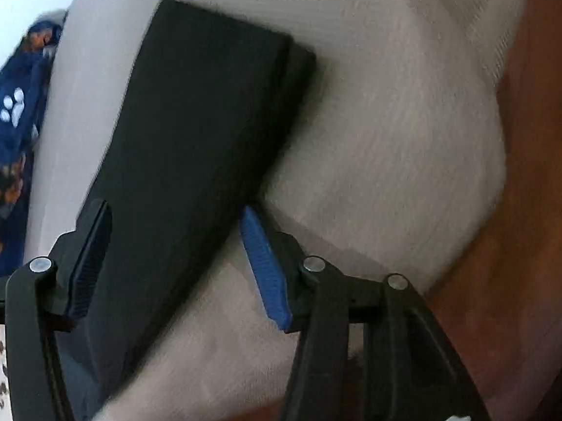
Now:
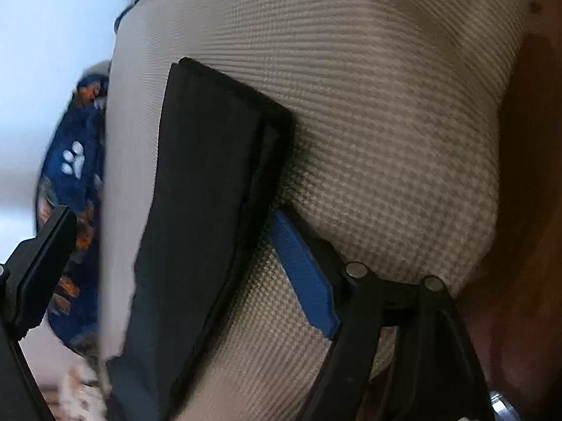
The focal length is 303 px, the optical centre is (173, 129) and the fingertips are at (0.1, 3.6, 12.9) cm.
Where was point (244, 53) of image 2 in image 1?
[245, 2]
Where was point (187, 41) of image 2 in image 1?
out of view
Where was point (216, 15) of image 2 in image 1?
out of view
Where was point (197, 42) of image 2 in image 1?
out of view
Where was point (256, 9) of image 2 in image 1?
out of view
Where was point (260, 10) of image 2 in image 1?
out of view
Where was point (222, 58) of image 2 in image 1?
[217, 4]
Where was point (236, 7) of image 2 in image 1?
out of view
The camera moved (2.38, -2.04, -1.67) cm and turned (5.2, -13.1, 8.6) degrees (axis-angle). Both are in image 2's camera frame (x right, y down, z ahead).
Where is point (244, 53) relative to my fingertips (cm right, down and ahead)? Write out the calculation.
Match in image 1: (245, 2)
Lens distortion: large, but it mostly cancels out here
Without the rotation = (245, 2) rotated by (-5.2, 13.1, -8.6) degrees = (300, 10)
Parallax in x = 300 - 244 = 56 px
Pixels from centre = 300 - 173 = 127 px
Depth = (focal length * move right - pixels from centre * move ahead) / parallax = (303 * 2.38 - 127 * (-1.67)) / 56 = (721.14 - (-212.09)) / 56 = 933.23 / 56 = 16.7 cm
Right of the camera ~ 4.1 cm
Down from the camera ~ -4.4 cm
Offset = (right, down, depth) - fingertips = (4.1, -4.4, 16.7) - (0.1, 3.6, 12.9) = (4.0, -8.0, 3.8) cm
Between the fingers? no
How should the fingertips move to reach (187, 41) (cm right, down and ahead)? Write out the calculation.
Match in image 1: out of view, so can't triangulate
Depth ~ 24.1 cm
Right of the camera ~ 1.1 cm
Down from the camera ~ -7.2 cm
Offset = (right, down, depth) - fingertips = (1.1, -7.2, 24.1) - (0.1, 3.6, 12.9) = (1.0, -10.8, 11.2) cm
Between the fingers? no
